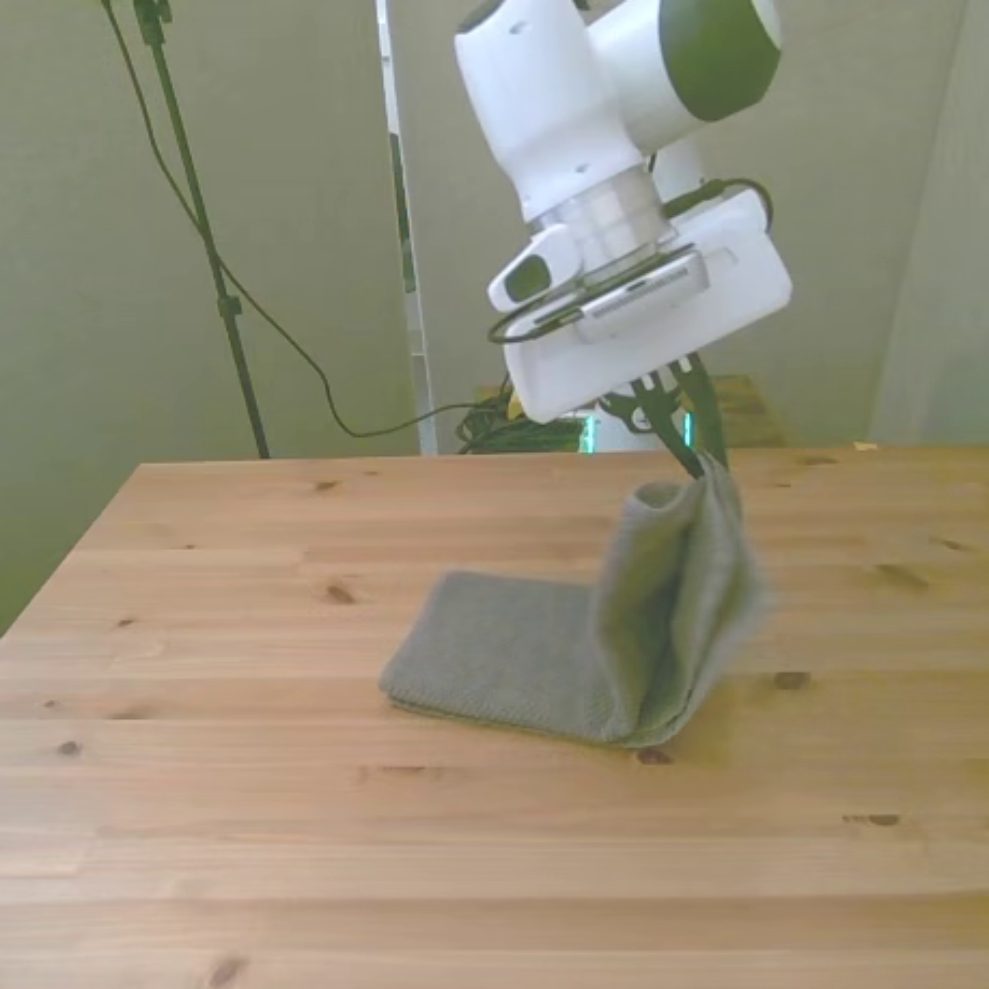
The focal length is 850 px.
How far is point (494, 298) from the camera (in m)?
0.56
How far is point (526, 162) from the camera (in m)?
0.53
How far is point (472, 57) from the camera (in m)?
0.52
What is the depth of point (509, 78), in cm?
50.8
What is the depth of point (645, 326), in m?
0.57
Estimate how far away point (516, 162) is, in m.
0.54
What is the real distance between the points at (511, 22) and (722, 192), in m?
0.17
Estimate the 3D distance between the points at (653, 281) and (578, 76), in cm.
13.3
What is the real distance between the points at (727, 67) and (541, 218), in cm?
14.6
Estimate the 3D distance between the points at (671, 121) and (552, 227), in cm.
11.9
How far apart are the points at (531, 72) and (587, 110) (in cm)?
4.0
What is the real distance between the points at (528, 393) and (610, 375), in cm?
5.8
